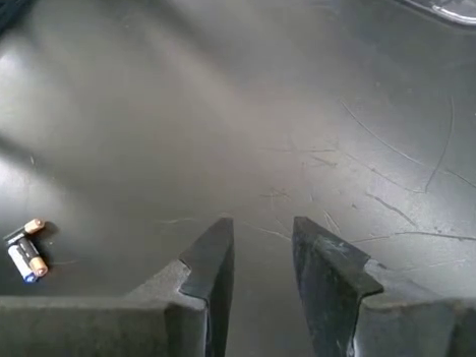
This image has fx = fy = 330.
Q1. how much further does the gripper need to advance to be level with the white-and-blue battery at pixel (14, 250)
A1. Still 15.0 centimeters.

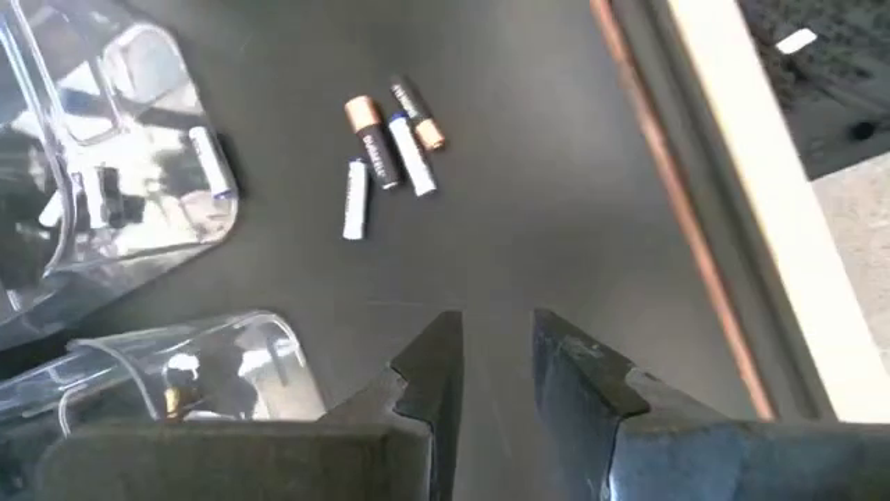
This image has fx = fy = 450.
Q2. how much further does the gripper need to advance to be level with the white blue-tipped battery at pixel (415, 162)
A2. Still 14.0 centimeters.

